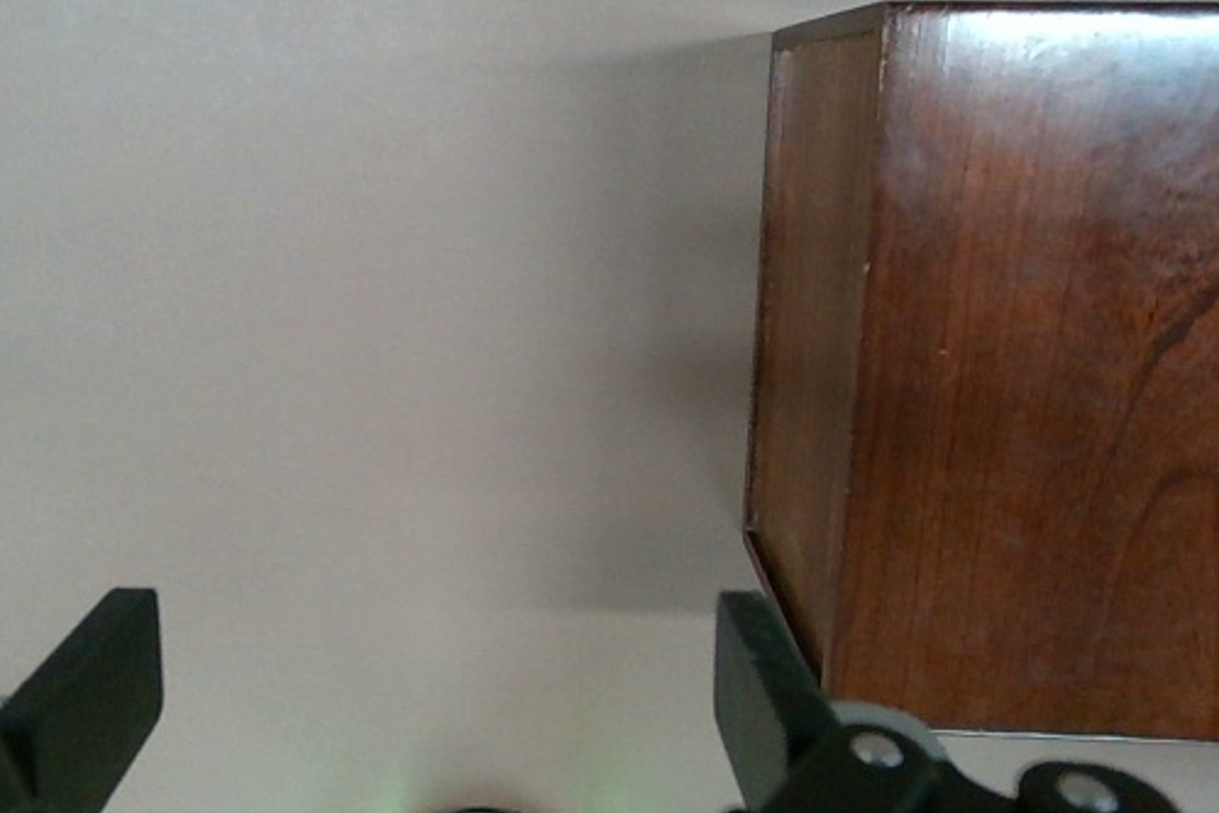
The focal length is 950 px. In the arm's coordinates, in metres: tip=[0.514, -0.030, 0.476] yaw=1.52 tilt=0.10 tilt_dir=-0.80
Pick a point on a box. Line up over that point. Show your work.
Box: pixel (1027, 372)
Where the gripper would land: (527, 264)
Error right in the picture ≈ 0.230 m
Error up in the picture ≈ -0.022 m
Picture right, in the arm's axes = (cos(yaw), sin(yaw)) = (cos(1.52), sin(1.52)) = (0.051, 0.999)
Picture up, in the arm's axes = (-sin(yaw), cos(yaw)) = (-0.999, 0.051)
Move = error right × picture right + error up × picture up = 0.230 × (0.051, 0.999) + (-0.022) × (-0.999, 0.051) = (0.034, 0.229) m
New position = tip + move = (0.514, -0.030) + (0.034, 0.229) = (0.548, 0.199) m
Length of the move = √(0.034² + 0.229²) = 0.232 m
Lined up to begin with (within 0.02 m)? 0.232 ≥ 0.02, so no
